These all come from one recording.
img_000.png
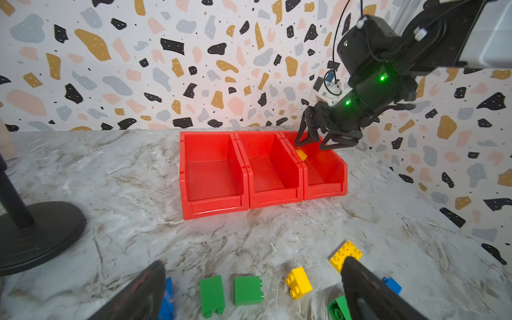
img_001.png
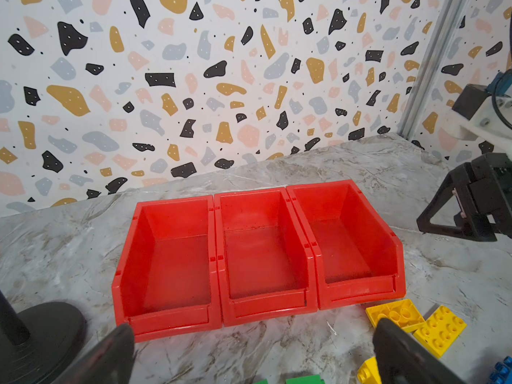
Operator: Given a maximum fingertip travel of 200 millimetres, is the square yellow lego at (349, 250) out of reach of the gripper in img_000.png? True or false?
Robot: true
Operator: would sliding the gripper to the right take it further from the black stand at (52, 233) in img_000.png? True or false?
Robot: true
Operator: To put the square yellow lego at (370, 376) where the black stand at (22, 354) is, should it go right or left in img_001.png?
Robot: left
